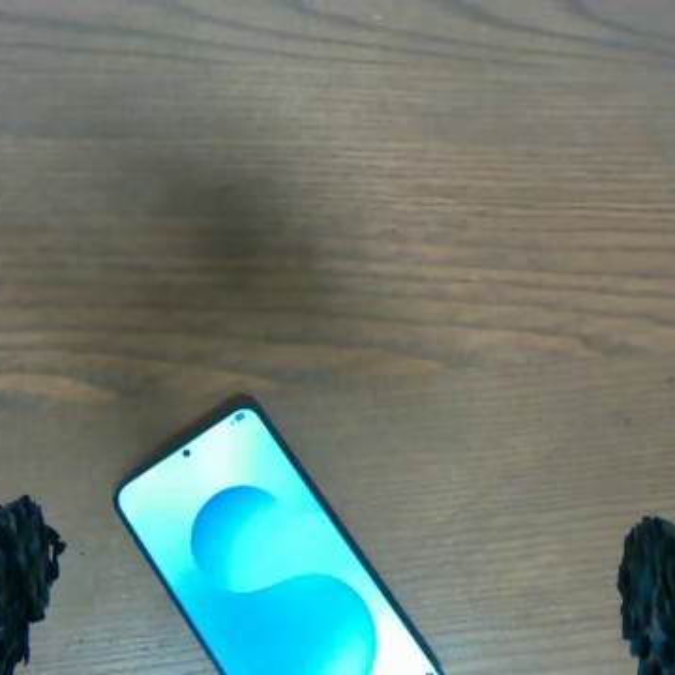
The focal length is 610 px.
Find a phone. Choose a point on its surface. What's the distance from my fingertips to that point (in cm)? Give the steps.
Where the fingertips would meet: pixel (330, 553), depth ≈ 9.5 cm
Phone: pixel (280, 593), depth ≈ 26.0 cm
Ahead = object depth - fingertip depth = 26.0 - 9.5 = 16.5 cm
Right of the fingertips ≈ -2.3 cm
Down from the fingertips ≈ 7.6 cm
Straight-line distance = √(ahead² + right² + down²) = √(16.5² + (-2.3)² + 7.6²) = 18.3 cm
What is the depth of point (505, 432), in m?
0.31
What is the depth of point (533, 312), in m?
0.33
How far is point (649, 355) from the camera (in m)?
0.33
